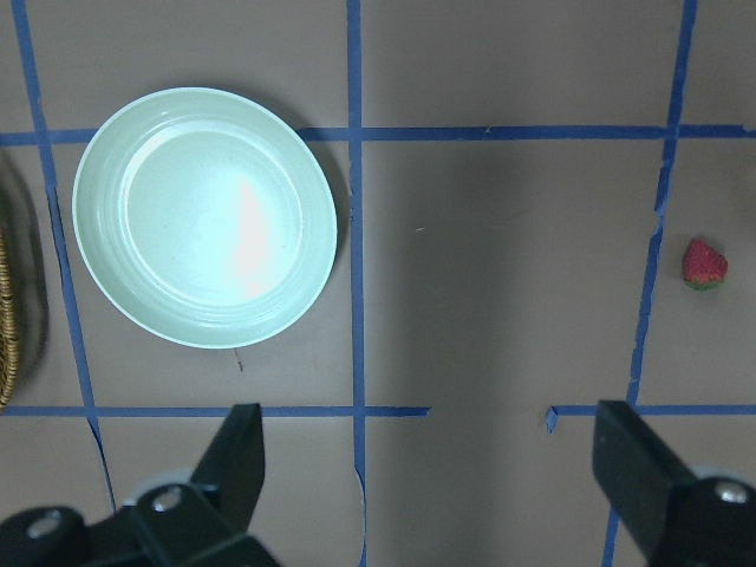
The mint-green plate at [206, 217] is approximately 19.5 centimetres in width.
